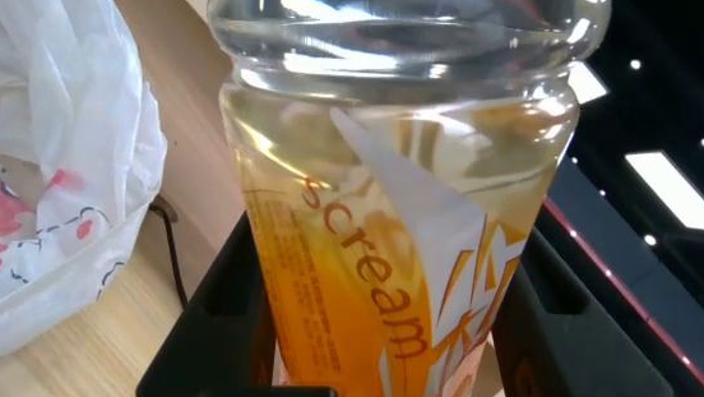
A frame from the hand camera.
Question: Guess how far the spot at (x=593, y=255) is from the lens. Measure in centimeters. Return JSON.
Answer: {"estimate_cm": 199.1}

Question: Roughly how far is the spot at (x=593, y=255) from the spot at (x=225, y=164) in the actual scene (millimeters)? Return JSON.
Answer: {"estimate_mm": 2050}

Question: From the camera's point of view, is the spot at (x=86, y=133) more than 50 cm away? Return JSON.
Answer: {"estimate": false}

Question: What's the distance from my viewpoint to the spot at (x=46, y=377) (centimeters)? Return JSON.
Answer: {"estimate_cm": 17.7}

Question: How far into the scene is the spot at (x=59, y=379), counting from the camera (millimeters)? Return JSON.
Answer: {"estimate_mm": 181}

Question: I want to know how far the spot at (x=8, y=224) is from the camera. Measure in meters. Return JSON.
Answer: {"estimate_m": 0.217}

